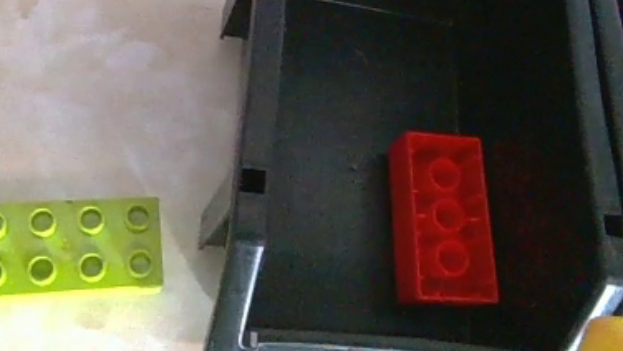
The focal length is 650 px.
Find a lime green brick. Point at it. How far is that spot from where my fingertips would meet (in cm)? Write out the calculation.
Where the fingertips would meet: pixel (251, 347), depth ≈ 9.4 cm
Lime green brick: pixel (93, 245), depth ≈ 22.2 cm
Forward = object depth − fingertip depth = 22.2 − 9.4 = 12.8 cm
Right of the fingertips ≈ -5.3 cm
Down from the fingertips ≈ 1.2 cm
Straight-line distance = √(forward² + right² + down²) = √(12.8² + (-5.3)² + 1.2²) = 13.9 cm
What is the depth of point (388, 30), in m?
0.300
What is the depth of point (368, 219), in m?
0.263
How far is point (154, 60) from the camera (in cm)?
27.4
